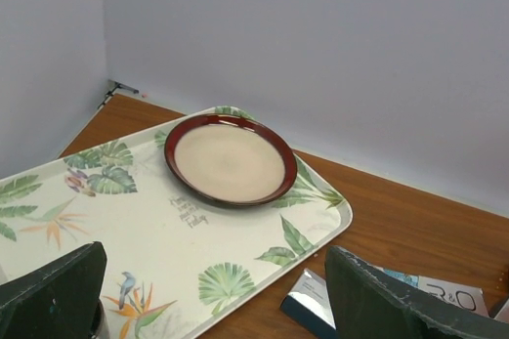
Along the tool's pointing axis, how far past the tip is the tray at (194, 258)? Round it.

0.17 m

I'm aiming for the tray: left or right from here?

Left

